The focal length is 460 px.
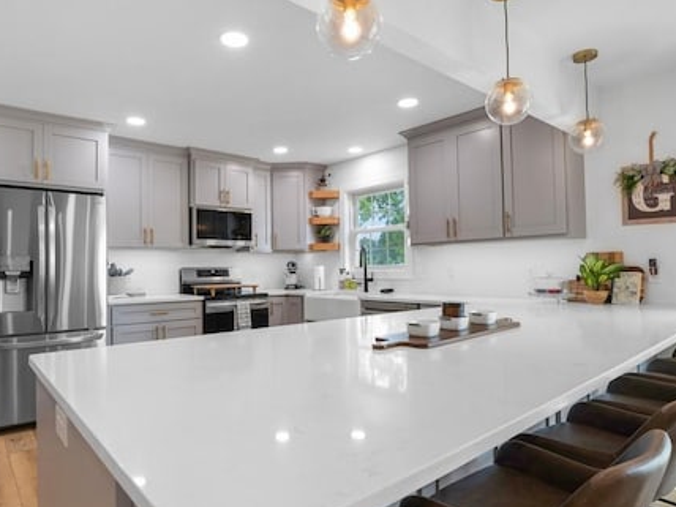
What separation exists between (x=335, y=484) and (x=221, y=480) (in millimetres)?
146

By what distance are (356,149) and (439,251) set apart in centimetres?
134

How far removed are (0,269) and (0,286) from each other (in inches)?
5.0

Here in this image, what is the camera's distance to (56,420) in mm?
1207

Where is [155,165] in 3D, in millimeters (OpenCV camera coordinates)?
(-1747, -843, 4323)

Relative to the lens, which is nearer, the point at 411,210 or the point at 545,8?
the point at 545,8

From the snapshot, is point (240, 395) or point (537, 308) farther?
point (537, 308)

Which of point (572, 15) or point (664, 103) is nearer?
point (572, 15)

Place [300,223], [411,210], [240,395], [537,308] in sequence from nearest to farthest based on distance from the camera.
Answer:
[240,395] → [537,308] → [411,210] → [300,223]

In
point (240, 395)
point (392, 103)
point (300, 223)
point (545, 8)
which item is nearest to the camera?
point (240, 395)

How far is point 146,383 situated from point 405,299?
2.85 m

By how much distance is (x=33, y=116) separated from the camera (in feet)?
10.9

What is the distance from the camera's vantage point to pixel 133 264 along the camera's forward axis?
4.46 metres

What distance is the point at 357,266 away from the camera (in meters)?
5.18

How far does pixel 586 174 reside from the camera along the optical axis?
3334mm

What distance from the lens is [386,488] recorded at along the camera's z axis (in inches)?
22.8

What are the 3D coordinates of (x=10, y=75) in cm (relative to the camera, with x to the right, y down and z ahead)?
(-200, -109, 271)

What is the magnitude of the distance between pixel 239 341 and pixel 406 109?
8.27 feet

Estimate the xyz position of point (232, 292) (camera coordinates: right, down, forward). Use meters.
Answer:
(-1.04, 0.39, 4.49)

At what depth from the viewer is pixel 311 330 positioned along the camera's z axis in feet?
6.47

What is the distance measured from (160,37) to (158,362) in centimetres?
180

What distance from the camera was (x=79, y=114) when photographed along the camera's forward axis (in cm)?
342

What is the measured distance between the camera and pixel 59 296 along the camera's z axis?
3.35 meters
